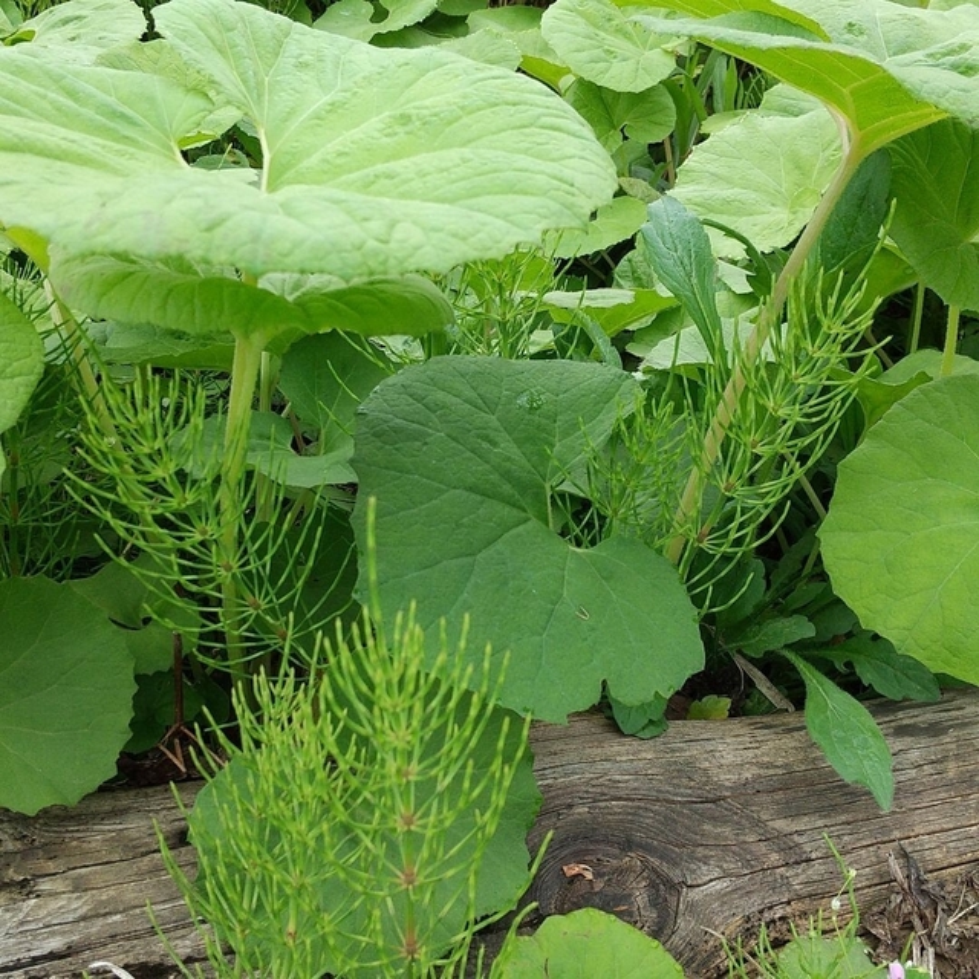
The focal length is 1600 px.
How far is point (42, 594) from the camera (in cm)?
88.6
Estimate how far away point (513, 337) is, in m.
0.980
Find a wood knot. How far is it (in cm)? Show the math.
Pixel: (608, 886)
Edge pixels: (540, 869), (678, 903)
Size in pixels = √((678 - 540)² + (903 - 869)²) = 142 px
Actual size ≈ 7.7 cm
Depth = focal length × actual size / size in pixels = 1600 × 7.7 / 142 = 86.8 cm
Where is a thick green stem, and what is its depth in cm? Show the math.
Pixel: (754, 349)
Edge pixels: (666, 551), (852, 144)
Size in pixels = √((852 - 666)² + (551 - 144)²) = 447 px
Actual size ≈ 24.5 cm
Depth = focal length × actual size / size in pixels = 1600 × 24.5 / 447 = 87.7 cm
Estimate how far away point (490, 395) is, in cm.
88.3
